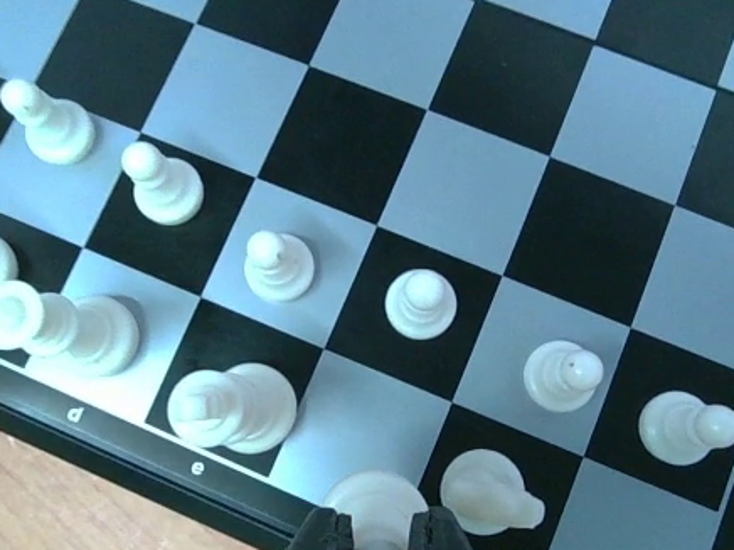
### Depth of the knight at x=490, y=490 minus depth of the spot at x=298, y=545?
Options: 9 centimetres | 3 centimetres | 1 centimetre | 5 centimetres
5 centimetres

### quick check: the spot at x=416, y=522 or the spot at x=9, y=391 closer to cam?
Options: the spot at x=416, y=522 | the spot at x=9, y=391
the spot at x=416, y=522

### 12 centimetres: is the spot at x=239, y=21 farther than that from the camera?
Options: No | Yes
Yes

